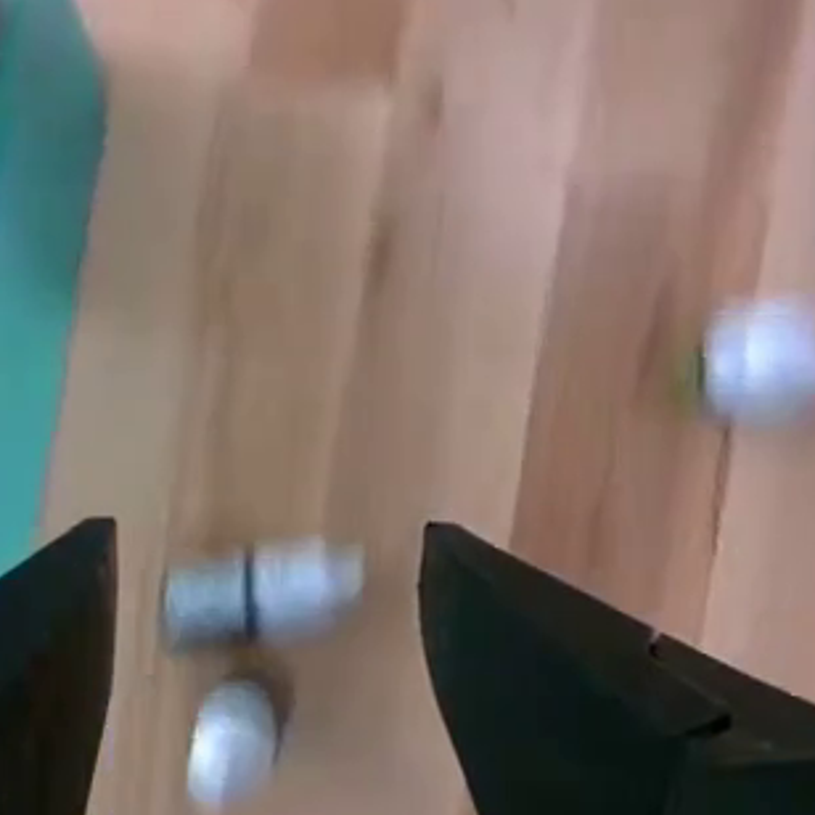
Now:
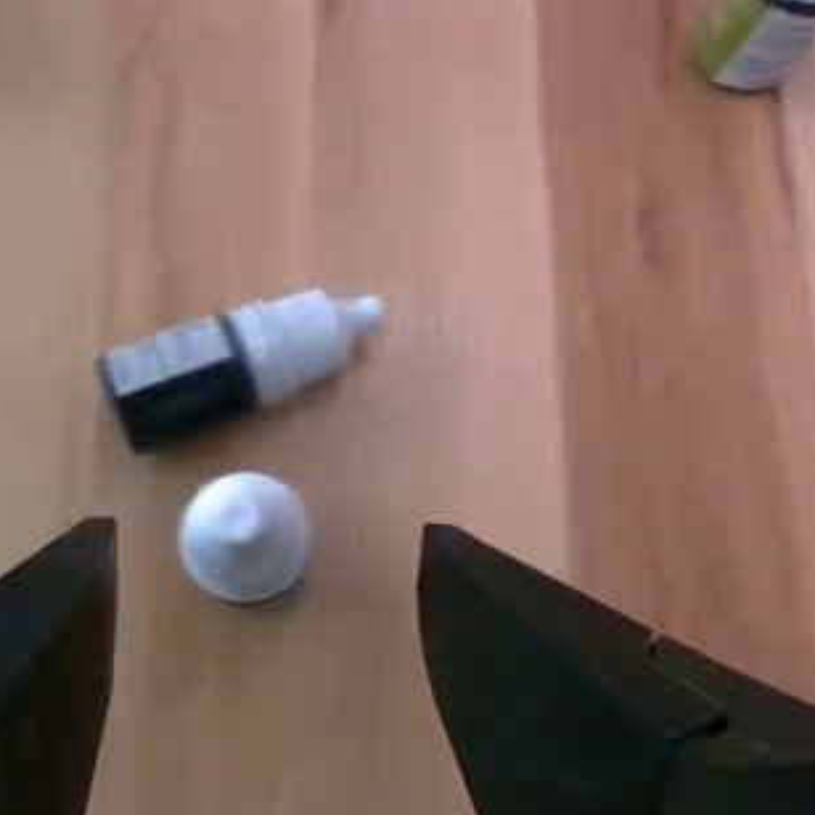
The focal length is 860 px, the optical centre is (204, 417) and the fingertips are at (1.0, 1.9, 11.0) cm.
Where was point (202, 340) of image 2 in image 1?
[230, 590]
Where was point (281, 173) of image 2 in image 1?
[314, 429]
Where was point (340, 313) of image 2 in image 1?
[330, 581]
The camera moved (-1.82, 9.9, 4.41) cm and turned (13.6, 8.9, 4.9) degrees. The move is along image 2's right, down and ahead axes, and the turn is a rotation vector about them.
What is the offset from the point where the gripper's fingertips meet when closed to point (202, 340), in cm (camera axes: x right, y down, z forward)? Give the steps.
Match in image 1: (230, 590)
Lens distortion: small
Without the rotation = (230, 590) rotated by (-13.6, -8.9, -4.9) degrees = (117, 822)
Shift in y = 822 - 340 = 482 px
Pixels from centre = 822 - 417 = 405 px
Depth = (focal length · move down - pixels from centre · move ahead) / shift = (860 · 9.9 - 405 · 4.41) / 482 = (8514 - 1786.05) / 482 = 6727.95 / 482 = 14.0 cm
Right of the camera = (x - centre x) · depth / focal length = (202 - 204) · 14.0 / 860 = 0.0 cm
Down from the camera = (y - centre y) · depth / focal length = (340 - 417) · 14.0 / 860 = -1.3 cm
From the fingertips = (right, down, depth) - fingertips = (0.0, -1.3, 14.0) - (1.0, 1.9, 11.0) = (-1.0, -3.2, 3.0) cm
Is that point where the fingertips would close? no
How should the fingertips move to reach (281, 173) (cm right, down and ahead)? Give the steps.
Match in image 1: (314, 429)
Lens distortion: small
Without the rotation = (314, 429) rotated by (-13.6, -8.9, -4.9) degrees = (190, 633)
Shift in y = 633 - 173 = 460 px
Pixels from centre = 633 - 417 = 216 px
Depth = (focal length · move down - pixels from centre · move ahead) / shift = (860 · 9.9 - 216 · 4.41) / 460 = (8514 - 952.56) / 460 = 7561.44 / 460 = 16.4 cm
Right of the camera = (x - centre x) · depth / focal length = (281 - 204) · 16.4 / 860 = 1.5 cm
Down from the camera = (y - centre y) · depth / focal length = (173 - 417) · 16.4 / 860 = -4.7 cm
From the fingertips = (right, down, depth) - fingertips = (1.5, -4.7, 16.4) - (1.0, 1.9, 11.0) = (0.5, -6.6, 5.4) cm
Is that point where the fingertips would close? no
